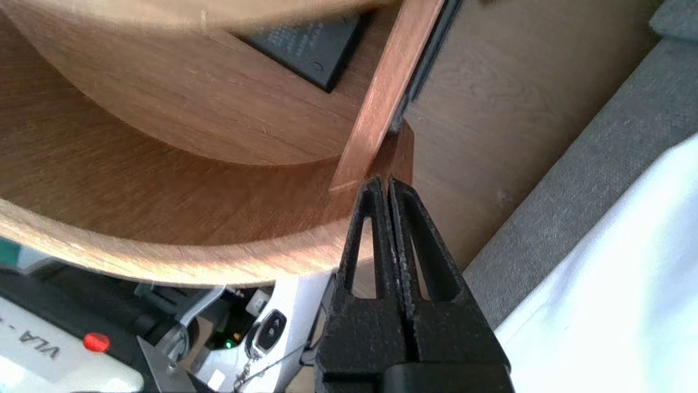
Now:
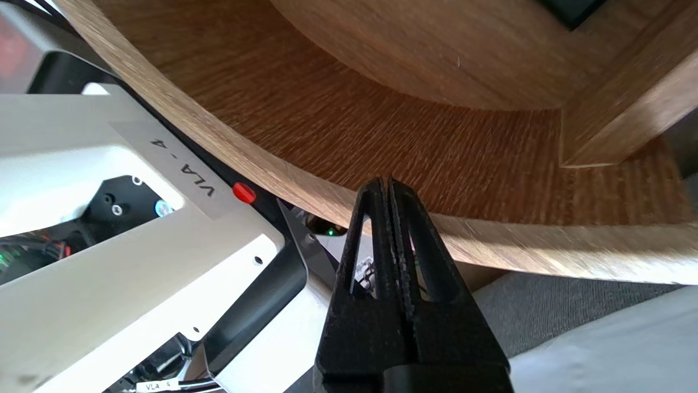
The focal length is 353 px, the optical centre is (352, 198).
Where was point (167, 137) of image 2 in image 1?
[6, 309]
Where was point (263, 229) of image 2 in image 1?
[116, 375]
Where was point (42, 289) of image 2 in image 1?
out of view
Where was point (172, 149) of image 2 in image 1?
[11, 320]
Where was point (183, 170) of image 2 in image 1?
[22, 339]
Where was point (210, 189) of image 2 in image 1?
[54, 349]
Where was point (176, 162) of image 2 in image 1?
[14, 333]
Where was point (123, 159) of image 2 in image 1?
out of view
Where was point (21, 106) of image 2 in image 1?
out of view
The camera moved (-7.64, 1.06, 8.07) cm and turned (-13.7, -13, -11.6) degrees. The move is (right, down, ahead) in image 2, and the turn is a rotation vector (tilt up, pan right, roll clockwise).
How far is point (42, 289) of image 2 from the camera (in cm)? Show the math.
Same point in image 1: out of view, so can't triangulate
Depth by eye ≈ 14.7 cm
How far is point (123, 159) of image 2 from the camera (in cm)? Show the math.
Same point in image 1: out of view, so can't triangulate
Depth by eye ≈ 25.7 cm
